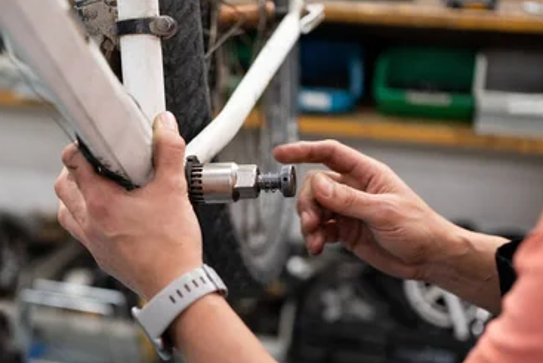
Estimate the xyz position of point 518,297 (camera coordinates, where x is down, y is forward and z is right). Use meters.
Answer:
(0.06, 0.39, 0.13)

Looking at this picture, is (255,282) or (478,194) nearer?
(255,282)

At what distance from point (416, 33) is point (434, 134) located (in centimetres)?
39

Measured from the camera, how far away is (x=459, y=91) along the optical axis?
1618mm

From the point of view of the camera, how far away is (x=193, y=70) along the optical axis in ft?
2.04

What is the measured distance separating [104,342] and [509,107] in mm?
1081

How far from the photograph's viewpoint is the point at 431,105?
1551 mm

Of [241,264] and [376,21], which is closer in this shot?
[241,264]

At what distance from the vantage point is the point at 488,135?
1.50 m

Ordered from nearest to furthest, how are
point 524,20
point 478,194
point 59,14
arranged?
1. point 59,14
2. point 524,20
3. point 478,194

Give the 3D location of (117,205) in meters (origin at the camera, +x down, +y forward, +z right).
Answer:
(0.02, 0.50, -0.11)

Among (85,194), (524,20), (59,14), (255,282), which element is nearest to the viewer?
(59,14)

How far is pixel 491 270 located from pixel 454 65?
946 millimetres

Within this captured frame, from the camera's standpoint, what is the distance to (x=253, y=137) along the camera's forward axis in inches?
42.1

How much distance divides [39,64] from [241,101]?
33 cm

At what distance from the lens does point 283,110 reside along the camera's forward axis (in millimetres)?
1107

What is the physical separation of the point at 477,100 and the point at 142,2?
3.48ft

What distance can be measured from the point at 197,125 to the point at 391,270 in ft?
0.95

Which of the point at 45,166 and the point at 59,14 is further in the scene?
the point at 45,166

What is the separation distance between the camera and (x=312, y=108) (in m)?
1.56

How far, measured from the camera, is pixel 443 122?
1.57 meters

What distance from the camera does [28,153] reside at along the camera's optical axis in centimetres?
218

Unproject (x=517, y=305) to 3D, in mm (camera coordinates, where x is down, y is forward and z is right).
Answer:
(65, 390, 129)
